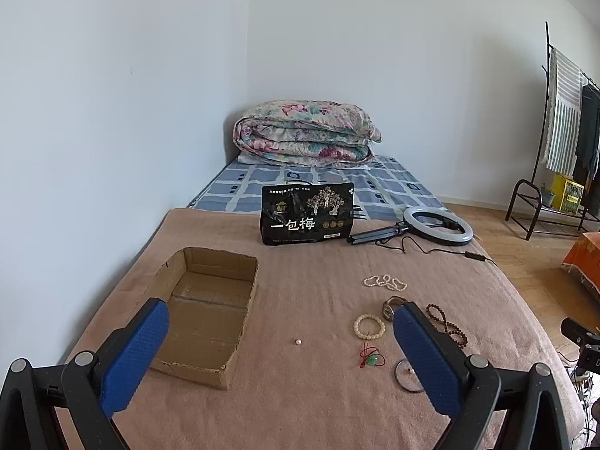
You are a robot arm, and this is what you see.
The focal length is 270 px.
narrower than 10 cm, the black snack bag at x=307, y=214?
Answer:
no
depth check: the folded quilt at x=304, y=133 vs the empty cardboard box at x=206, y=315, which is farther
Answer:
The more distant is the folded quilt.
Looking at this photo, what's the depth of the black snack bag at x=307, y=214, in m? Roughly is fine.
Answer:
It's roughly 0.67 m from the lens.
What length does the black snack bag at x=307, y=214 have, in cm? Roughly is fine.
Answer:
My estimate is 24 cm.
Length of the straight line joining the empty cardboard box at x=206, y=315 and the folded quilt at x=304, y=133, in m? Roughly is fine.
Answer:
About 1.07 m, straight-line.
